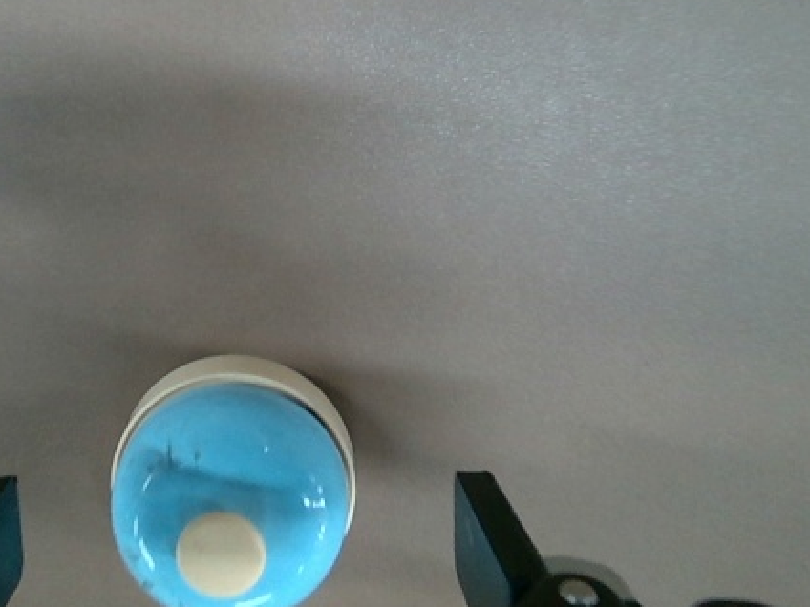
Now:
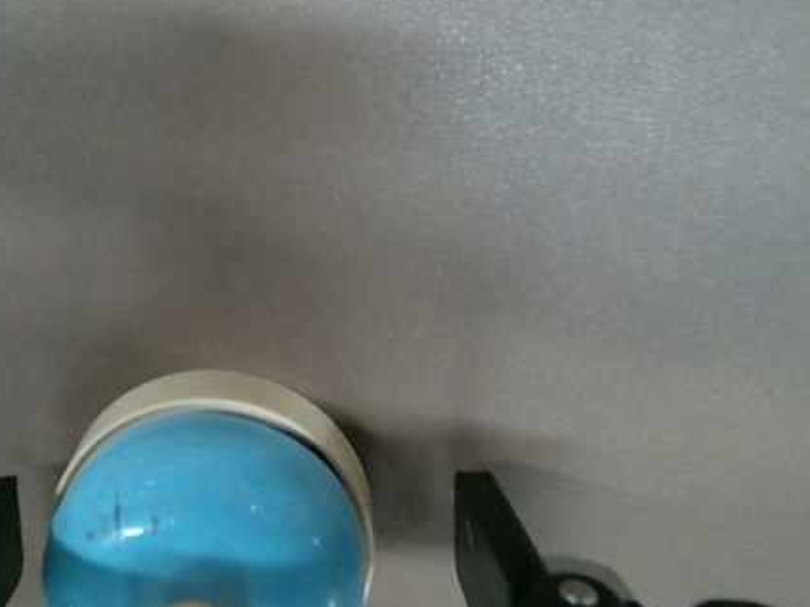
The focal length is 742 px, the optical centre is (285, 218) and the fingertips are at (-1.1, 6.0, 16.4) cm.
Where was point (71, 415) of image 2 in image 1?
[117, 373]
